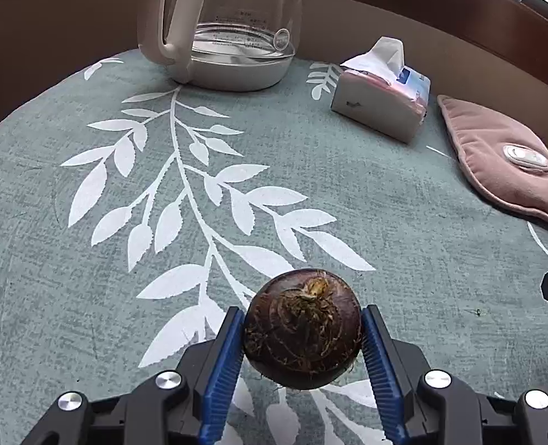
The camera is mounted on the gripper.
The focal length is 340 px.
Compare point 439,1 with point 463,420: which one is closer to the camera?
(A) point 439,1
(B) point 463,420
(B)
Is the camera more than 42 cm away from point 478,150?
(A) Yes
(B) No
(B)
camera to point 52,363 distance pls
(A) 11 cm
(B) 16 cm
(A)
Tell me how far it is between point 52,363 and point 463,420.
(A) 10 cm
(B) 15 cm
(B)
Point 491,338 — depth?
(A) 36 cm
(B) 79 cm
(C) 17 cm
(C)
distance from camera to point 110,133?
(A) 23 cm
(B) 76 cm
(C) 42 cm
(A)
